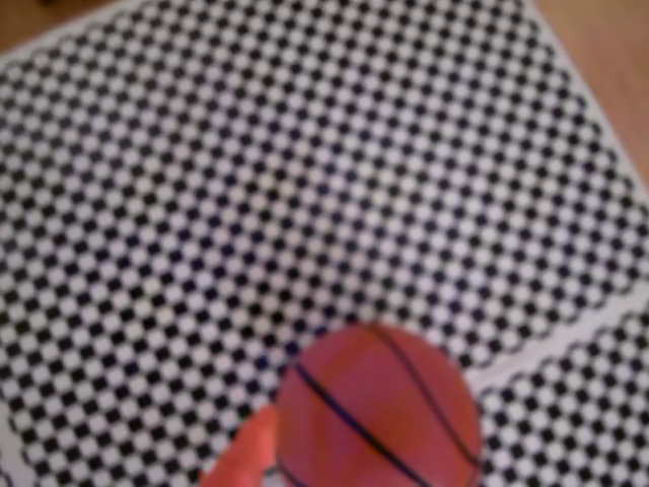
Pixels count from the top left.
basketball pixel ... (377, 410)
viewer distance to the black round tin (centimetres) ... Black round tin not visible.
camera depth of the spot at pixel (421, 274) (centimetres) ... 15.3
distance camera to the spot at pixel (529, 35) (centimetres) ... 16.8
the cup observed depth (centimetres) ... Not in this picture.
